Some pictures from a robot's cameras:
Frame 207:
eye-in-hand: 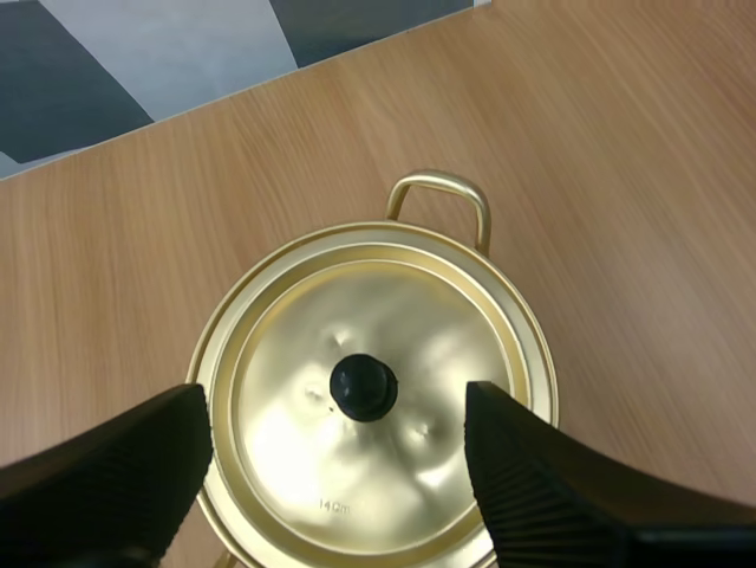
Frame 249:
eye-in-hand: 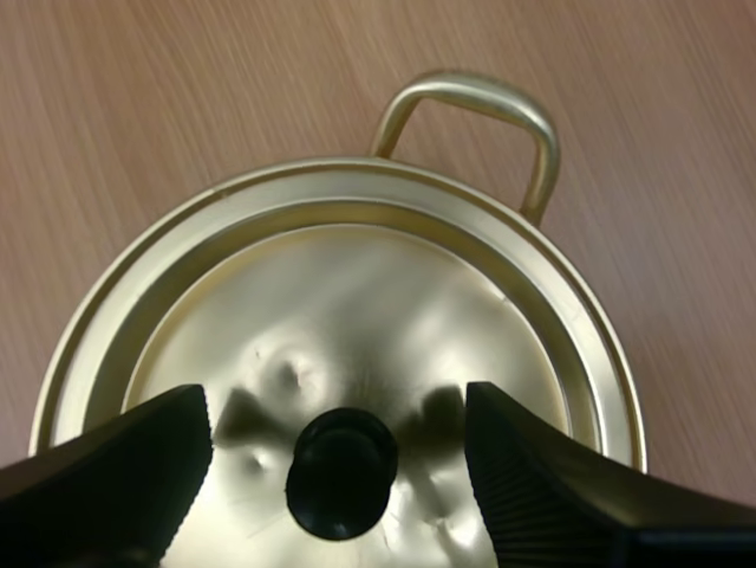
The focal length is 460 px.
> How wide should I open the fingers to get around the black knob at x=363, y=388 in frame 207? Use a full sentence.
A grasp on the black knob at x=363, y=388 in frame 207 requires a jaw opening of about 3.0 cm.
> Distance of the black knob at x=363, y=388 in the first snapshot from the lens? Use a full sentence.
In camera coordinates, the black knob at x=363, y=388 in the first snapshot has a depth of 18.5 cm.
